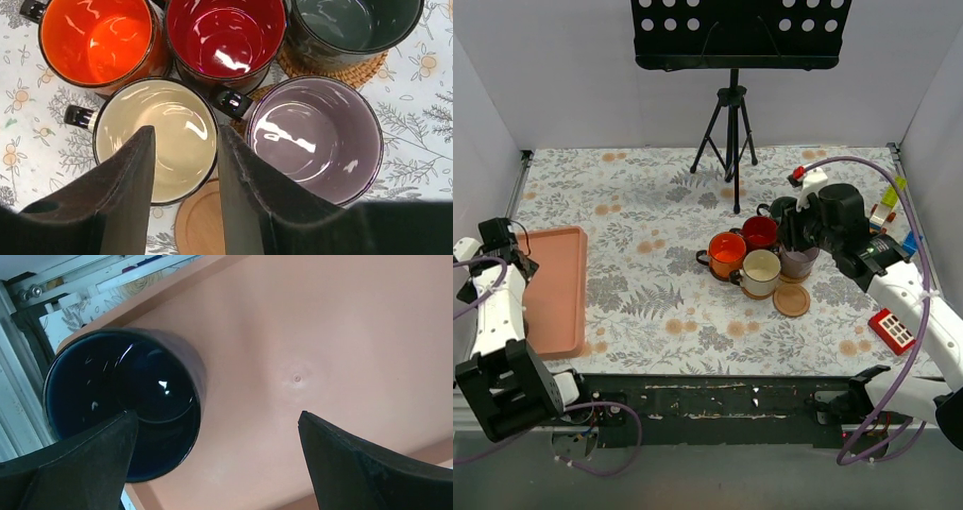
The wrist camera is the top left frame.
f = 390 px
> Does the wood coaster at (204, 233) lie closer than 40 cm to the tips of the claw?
yes
